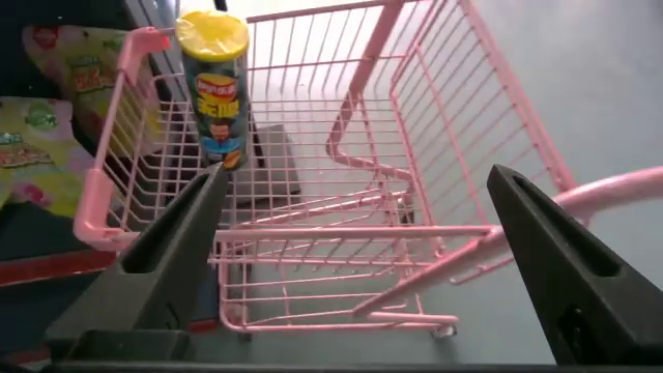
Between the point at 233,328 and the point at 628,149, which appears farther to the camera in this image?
the point at 628,149

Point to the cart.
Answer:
(109, 145)

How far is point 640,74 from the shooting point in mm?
1727

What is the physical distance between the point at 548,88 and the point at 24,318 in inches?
82.40

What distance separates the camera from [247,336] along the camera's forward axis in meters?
0.98

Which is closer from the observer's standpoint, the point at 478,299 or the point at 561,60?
the point at 478,299

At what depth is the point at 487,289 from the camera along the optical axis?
1.09 meters

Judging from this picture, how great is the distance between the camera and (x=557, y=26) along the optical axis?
6.198 ft

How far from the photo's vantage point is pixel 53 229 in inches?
20.99

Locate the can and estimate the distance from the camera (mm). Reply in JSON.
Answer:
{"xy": [215, 88], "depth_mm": 371}

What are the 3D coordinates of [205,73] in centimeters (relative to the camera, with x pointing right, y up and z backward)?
(-12.9, 11.9, -35.1)

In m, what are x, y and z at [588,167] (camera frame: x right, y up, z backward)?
(1.048, 0.087, -1.385)

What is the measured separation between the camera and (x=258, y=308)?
3.189 feet

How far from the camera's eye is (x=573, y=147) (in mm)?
1435

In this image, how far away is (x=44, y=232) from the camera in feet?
1.74

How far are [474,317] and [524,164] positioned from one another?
0.67m

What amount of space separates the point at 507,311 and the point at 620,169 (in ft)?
2.75

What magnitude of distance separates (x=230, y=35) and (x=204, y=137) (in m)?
0.14
